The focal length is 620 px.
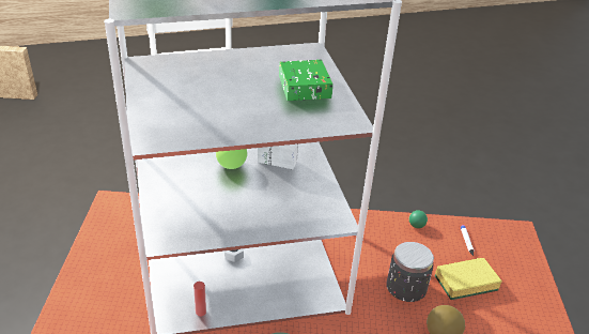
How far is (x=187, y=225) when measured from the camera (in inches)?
41.31

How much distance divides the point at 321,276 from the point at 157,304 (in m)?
0.330

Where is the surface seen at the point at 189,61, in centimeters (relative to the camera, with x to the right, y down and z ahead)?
(-18.7, -18.8, 109.9)

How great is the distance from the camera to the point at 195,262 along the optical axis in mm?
1256

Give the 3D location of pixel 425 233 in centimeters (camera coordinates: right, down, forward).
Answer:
(28.8, 14.7, 137.8)

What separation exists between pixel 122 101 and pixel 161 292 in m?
0.508

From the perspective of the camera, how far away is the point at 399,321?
1.175 meters

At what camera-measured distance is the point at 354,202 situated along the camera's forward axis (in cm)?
293.4

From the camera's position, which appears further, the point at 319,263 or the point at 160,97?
the point at 319,263

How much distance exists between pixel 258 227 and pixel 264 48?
337 millimetres

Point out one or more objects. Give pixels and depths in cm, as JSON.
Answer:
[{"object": "box", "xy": [305, 79], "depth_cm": 100.6}, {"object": "jar", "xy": [409, 271], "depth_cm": 116.5}, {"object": "cylinder", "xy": [200, 298], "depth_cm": 111.5}]

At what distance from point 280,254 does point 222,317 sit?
0.671 feet

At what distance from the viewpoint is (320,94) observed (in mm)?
1007

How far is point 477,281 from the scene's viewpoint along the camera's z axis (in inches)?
48.55

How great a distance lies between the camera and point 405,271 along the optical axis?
1.171 meters

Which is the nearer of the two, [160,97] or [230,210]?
[160,97]

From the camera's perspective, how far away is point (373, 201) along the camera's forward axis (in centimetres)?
294.7
